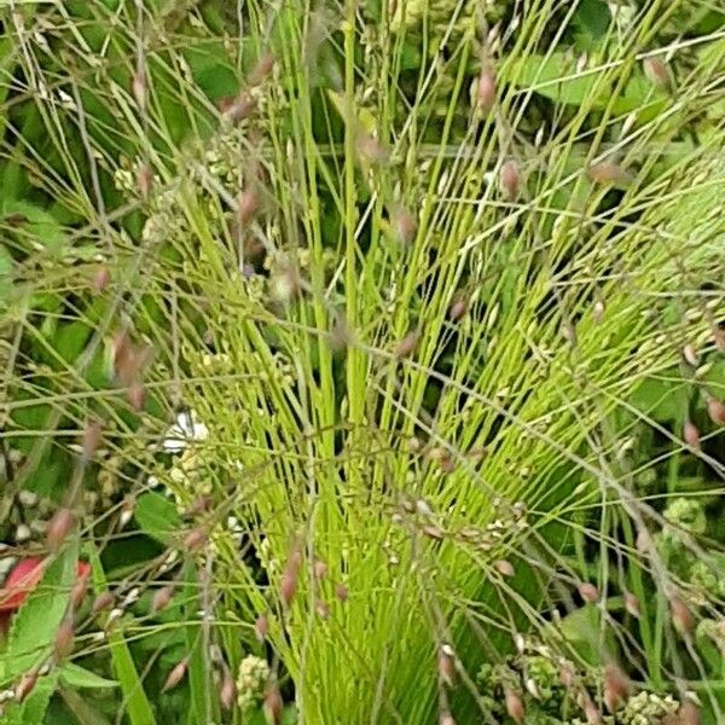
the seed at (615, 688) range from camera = 42.9 centimetres
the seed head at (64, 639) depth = 43.9 centimetres
